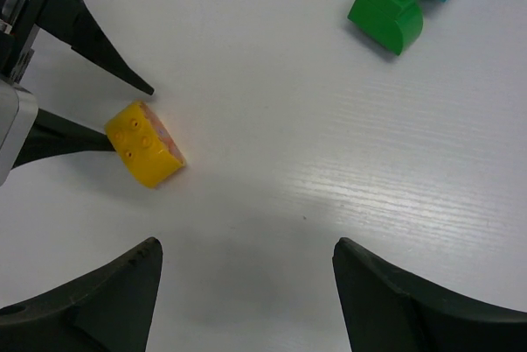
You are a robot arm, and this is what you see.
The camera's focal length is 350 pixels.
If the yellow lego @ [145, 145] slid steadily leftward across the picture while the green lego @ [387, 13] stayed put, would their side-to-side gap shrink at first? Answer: No
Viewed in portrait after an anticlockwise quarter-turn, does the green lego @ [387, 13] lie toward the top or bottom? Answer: Top
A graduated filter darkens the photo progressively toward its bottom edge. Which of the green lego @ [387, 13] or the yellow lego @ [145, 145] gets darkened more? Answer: The yellow lego
